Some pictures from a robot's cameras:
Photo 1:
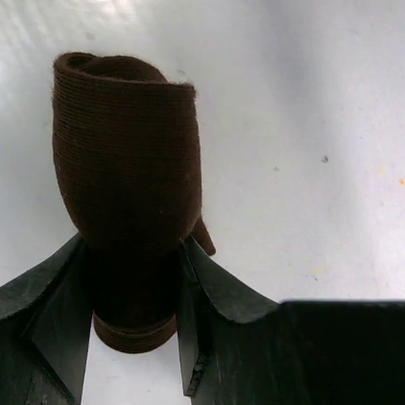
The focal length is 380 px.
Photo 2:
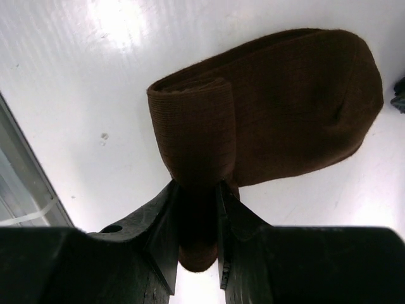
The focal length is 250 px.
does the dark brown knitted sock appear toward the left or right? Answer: Right
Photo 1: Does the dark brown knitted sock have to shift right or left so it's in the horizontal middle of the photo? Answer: Right
